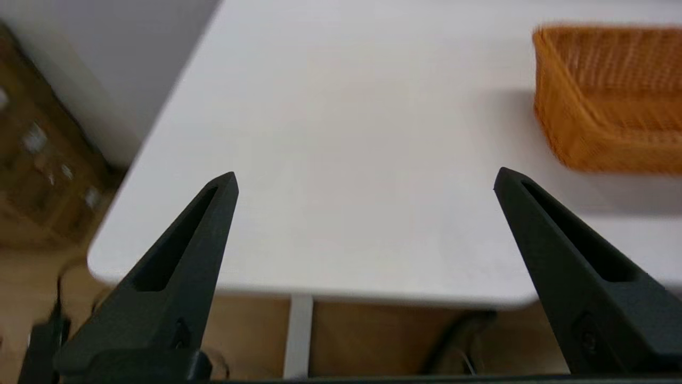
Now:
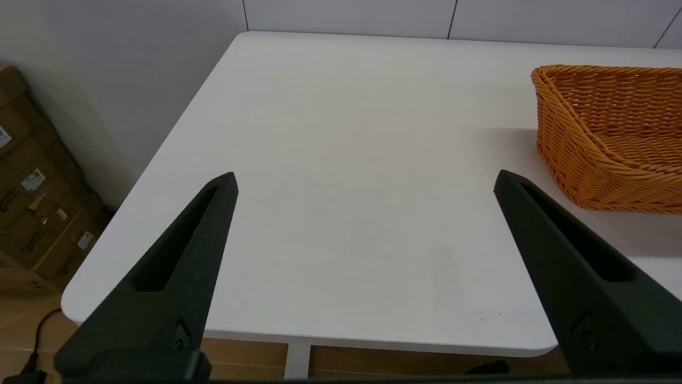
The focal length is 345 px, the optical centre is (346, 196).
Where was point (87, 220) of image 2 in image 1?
[91, 175]
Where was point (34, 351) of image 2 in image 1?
[57, 299]
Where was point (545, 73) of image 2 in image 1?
[546, 34]
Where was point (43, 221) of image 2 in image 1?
[51, 179]
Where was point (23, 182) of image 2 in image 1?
[25, 141]
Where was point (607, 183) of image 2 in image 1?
[595, 149]
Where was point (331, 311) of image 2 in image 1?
[332, 269]
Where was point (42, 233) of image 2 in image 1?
[50, 190]
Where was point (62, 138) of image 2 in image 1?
[57, 95]
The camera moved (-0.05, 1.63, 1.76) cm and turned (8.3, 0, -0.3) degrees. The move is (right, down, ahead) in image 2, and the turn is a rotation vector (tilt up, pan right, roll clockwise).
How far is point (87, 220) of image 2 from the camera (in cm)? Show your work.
Same point in image 1: (91, 175)
Lens distortion: small
With the camera's turn undone = (91, 175) rotated by (-8.3, 0, 0.3) degrees = (91, 224)
Disparity in x = 91 - 87 = 4 px, too small to triangulate
Estimated depth: about 103.0 cm
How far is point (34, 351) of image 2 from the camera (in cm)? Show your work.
Same point in image 1: (57, 299)
Lens distortion: small
With the camera's turn undone = (57, 299) rotated by (-8.3, 0, 0.3) degrees = (40, 355)
Disparity in x = 40 - 34 = 6 px, too small to triangulate
Estimated depth: about 90.2 cm
